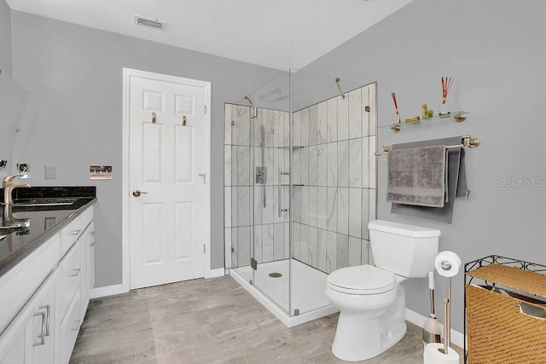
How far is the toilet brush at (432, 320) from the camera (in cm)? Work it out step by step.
Edge pixels: (432, 271), (432, 343)
Physical span parallel to the image plane ≈ 35.4 cm
Span in the image = 343 - 271 = 72 px
Focal length ≈ 280 px
Depth = focal length * physical span / span in the image = 280 * 35.4 / 72 = 137.7 cm
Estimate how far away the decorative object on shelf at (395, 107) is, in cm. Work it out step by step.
Edge pixels: (393, 92), (398, 123)
Physical span parallel to the image plane ≈ 24.6 cm
Span in the image = sqrt((398 - 393)^2 + (123 - 92)^2) = 31 px
Depth = focal length * physical span / span in the image = 280 * 24.6 / 31 = 222.2 cm
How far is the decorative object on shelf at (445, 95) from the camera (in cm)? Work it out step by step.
Edge pixels: (446, 76), (444, 116)
Physical span parallel to the image plane ≈ 26.8 cm
Span in the image = sqrt((446 - 444)^2 + (116 - 76)^2) = 40 px
Depth = focal length * physical span / span in the image = 280 * 26.8 / 40 = 187.6 cm
